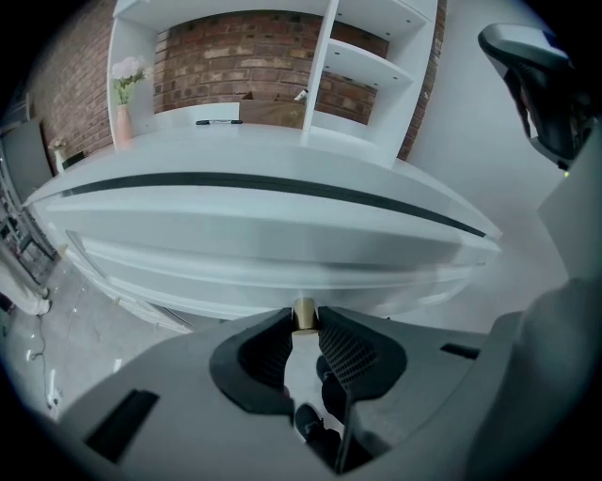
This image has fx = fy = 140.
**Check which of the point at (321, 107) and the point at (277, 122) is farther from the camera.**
the point at (321, 107)

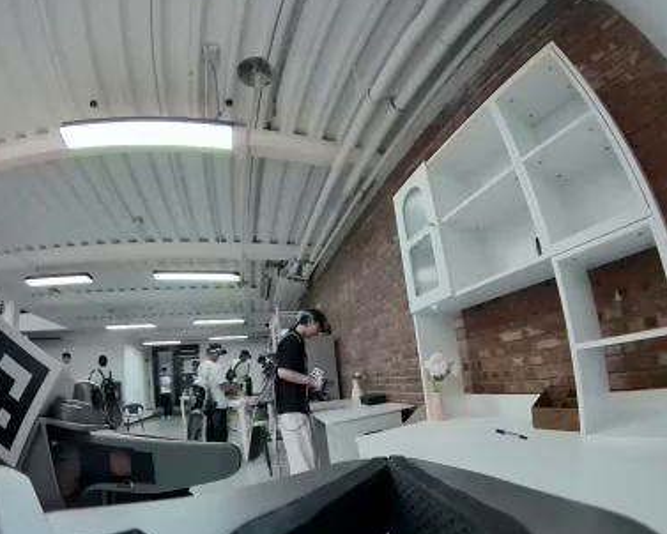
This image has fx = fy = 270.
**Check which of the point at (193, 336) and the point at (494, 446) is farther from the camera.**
the point at (193, 336)

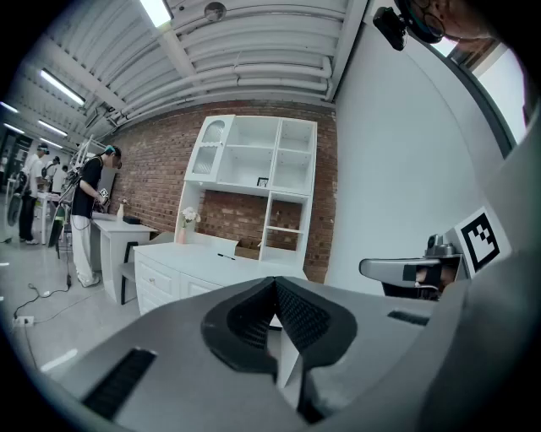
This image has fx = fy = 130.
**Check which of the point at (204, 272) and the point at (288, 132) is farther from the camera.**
the point at (288, 132)

